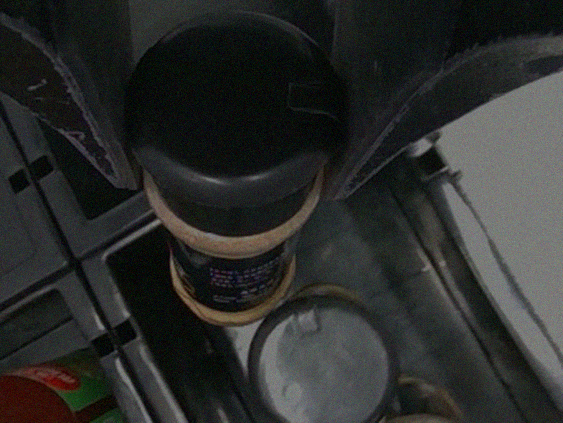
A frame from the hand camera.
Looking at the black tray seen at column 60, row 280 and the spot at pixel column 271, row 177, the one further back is the black tray seen at column 60, row 280.
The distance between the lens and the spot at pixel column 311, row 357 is 17.5 centimeters.
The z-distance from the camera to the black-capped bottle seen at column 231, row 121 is 12.1 centimeters.
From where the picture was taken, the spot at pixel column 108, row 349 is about 21.0 centimeters away.
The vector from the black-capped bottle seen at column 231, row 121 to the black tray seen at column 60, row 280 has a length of 12.0 centimeters.
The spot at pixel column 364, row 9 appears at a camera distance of 11.0 centimeters.
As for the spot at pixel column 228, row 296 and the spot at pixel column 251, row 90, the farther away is the spot at pixel column 228, row 296.
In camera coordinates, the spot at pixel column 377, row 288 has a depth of 27.8 centimeters.
